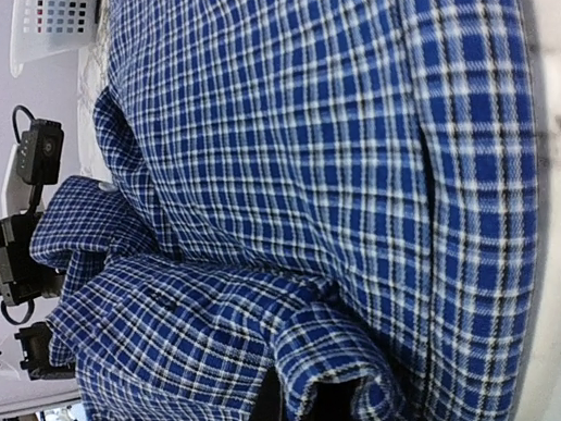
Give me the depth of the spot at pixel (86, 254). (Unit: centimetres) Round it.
Roughly 18 cm.
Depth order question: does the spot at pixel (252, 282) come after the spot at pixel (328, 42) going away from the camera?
Yes.
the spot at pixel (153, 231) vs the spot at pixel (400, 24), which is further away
The spot at pixel (153, 231).
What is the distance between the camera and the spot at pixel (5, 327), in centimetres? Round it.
Roughly 61 cm.
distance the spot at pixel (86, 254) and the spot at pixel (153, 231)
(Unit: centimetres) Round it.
Roughly 5 cm.
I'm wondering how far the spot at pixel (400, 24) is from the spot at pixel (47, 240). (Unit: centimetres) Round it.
Roughly 20 cm.
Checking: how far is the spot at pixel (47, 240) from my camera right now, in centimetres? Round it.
Roughly 18 cm.
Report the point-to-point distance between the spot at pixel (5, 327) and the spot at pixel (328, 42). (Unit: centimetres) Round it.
Roughly 83 cm.
